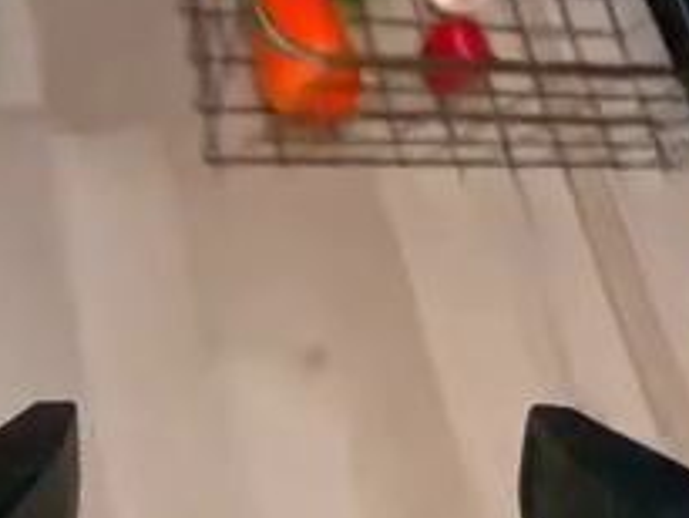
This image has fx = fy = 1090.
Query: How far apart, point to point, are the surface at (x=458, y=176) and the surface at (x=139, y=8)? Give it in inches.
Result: about 6.4 in
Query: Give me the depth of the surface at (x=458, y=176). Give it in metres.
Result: about 0.501 m
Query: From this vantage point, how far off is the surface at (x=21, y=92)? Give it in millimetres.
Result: about 434 mm
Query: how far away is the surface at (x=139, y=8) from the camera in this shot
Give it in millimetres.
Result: about 474 mm
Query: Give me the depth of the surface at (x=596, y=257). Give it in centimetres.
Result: about 51.3 cm
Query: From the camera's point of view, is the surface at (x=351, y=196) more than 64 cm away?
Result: no
